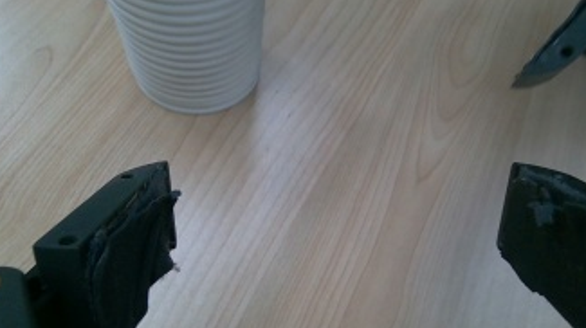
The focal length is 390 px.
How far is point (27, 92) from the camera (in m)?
0.21
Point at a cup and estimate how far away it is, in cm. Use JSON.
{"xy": [186, 4], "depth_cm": 15.1}
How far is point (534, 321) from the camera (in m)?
0.19
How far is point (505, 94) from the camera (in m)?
0.25
